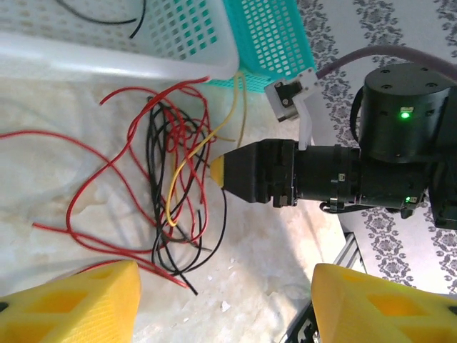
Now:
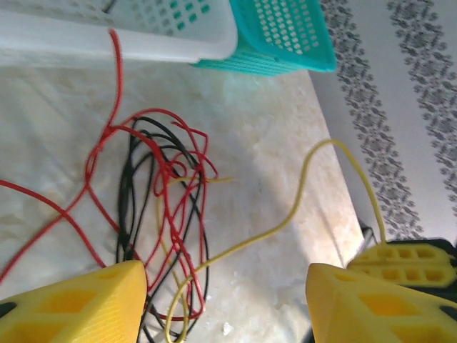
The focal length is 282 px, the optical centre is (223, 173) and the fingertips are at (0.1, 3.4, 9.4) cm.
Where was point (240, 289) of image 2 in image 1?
[236, 274]
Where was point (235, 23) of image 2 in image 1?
[238, 51]
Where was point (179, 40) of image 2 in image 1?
[191, 63]
